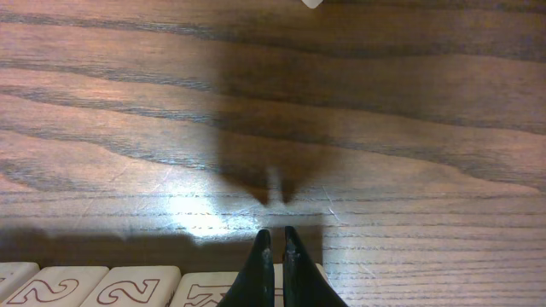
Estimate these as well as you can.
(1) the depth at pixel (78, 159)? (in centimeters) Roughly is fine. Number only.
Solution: 11
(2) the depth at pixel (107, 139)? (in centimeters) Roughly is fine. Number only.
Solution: 10
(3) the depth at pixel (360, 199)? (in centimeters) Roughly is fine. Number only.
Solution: 11
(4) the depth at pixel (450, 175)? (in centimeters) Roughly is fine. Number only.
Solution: 11
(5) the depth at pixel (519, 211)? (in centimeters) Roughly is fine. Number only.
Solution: 11
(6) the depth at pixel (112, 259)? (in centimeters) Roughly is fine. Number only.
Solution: 12
